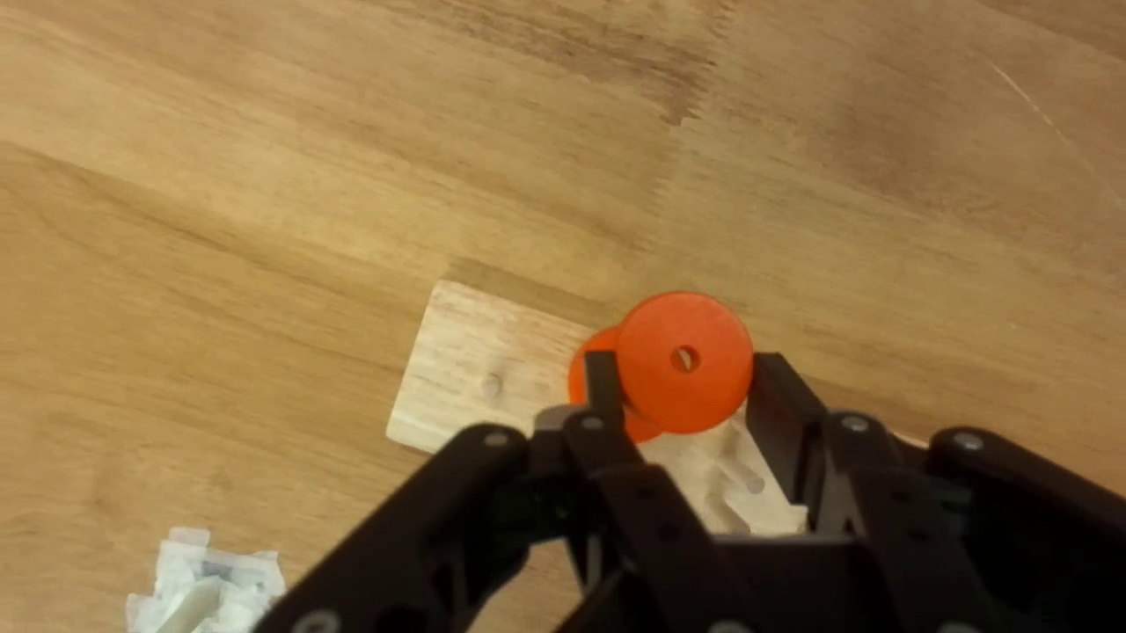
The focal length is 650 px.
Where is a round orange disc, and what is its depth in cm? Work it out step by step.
Location: (686, 350)
Endpoints: (684, 292), (684, 432)
Apparent size = 432 − 292 = 140 px
Real size ≈ 3.5 cm
Depth = focal length × real size ÷ apparent size = 650 × 3.5 ÷ 140 = 16.2 cm
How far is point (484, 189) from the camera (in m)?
0.21
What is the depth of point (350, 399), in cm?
21.3
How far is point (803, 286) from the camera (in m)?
0.22
